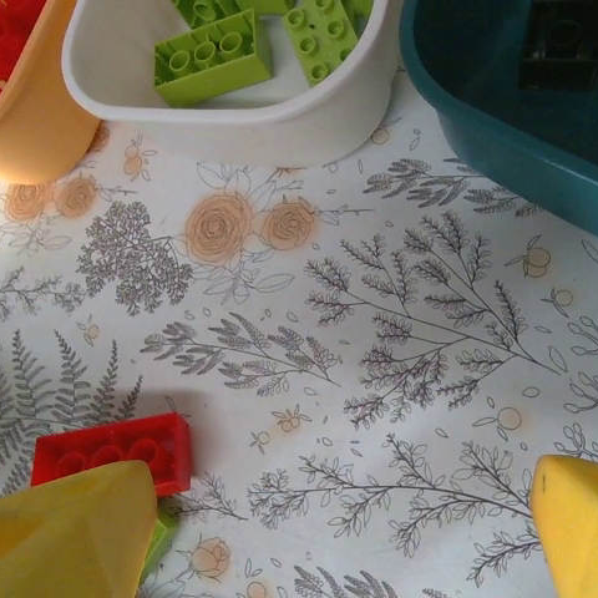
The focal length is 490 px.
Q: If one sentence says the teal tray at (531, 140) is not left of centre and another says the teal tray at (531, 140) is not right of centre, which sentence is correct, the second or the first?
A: the first
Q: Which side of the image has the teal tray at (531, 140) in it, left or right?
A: right
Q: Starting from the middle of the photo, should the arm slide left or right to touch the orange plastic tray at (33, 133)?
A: left
